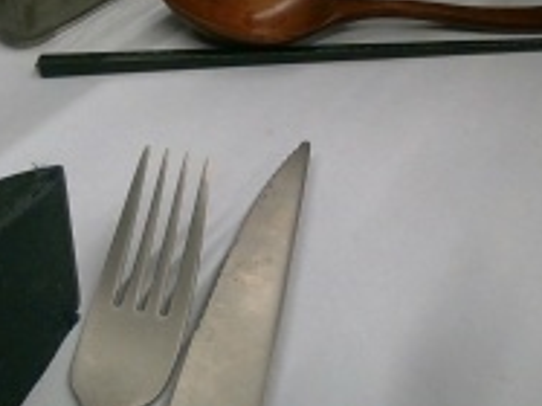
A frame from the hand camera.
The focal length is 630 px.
**Question:** At what distance from the camera does pixel (x=511, y=236) appear?
**Answer:** Approx. 18.8 cm

**Question:** Pixel (x=160, y=59): more than 10 cm from the lens or not?
**Answer:** Yep

**Question:** which one closer to camera, pixel (x=505, y=158) or pixel (x=526, y=320)?
**Answer:** Pixel (x=526, y=320)

**Question:** Is pixel (x=328, y=314) less than 24 cm from the camera?
**Answer:** Yep

**Question:** I'd like the distance from the camera to pixel (x=97, y=189).
**Answer:** Approx. 18.8 cm

